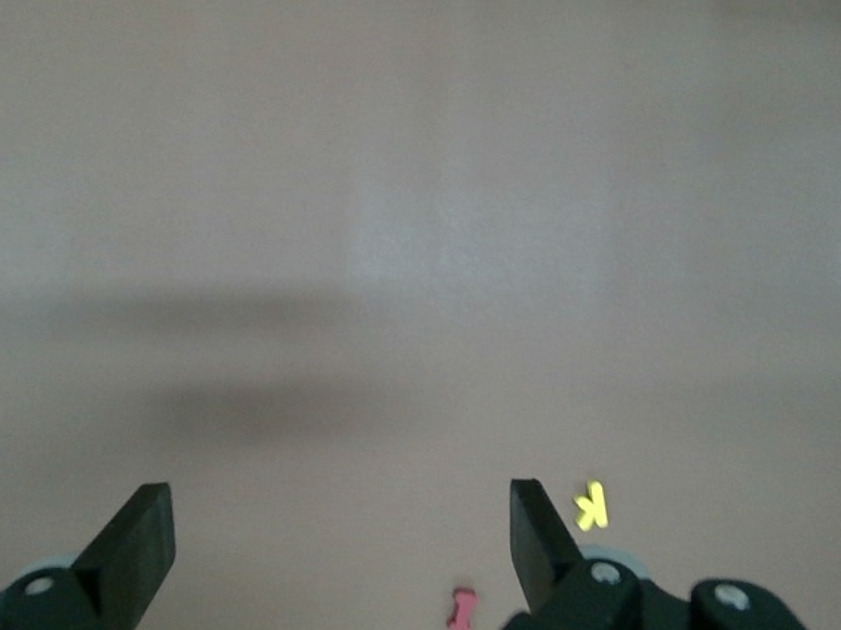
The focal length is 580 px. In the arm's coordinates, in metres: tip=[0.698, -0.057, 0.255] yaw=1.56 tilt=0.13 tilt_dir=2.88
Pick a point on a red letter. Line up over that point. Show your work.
Red letter: at (462, 608)
Where the gripper would land: (350, 366)
Gap right in the picture ≈ 0.080 m
Gap up in the picture ≈ -0.179 m
Picture right, in the arm's axes = (cos(yaw), sin(yaw)) = (cos(1.56), sin(1.56)) = (0.011, 1.000)
Picture up, in the arm's axes = (-sin(yaw), cos(yaw)) = (-1.000, 0.011)
Move = gap right * picture right + gap up * picture up = 0.080 * (0.011, 1.000) + (-0.179) * (-1.000, 0.011) = (0.180, 0.078) m
New position = tip + move = (0.698, -0.057) + (0.180, 0.078) = (0.878, 0.021) m
Distance to move = sqrt(0.180^2 + 0.078^2) = 0.196 m
Already lined up (within 0.02 m)? 0.196 >= 0.02, so no
